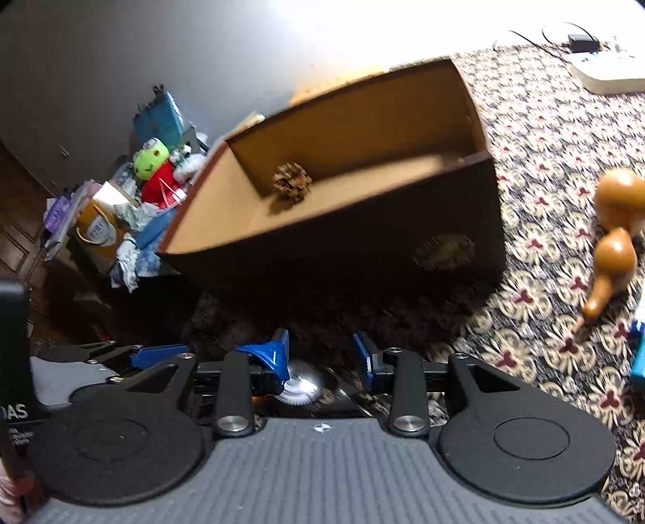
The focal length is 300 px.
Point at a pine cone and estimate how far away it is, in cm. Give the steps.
Pixel: (292, 181)
Opposite edges: (277, 169), (308, 193)
Span in pixels = sqrt((308 - 277)^2 + (193 - 169)^2) = 39 px
Real span ≈ 5.2 cm
Depth = focal length * real span / span in pixels = 300 * 5.2 / 39 = 40.0 cm
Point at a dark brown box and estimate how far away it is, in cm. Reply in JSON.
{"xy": [402, 204], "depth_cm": 16.0}
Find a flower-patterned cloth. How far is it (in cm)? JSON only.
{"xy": [556, 135], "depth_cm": 24.1}
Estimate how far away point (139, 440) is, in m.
0.044
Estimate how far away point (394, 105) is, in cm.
29.9
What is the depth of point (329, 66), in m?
0.593
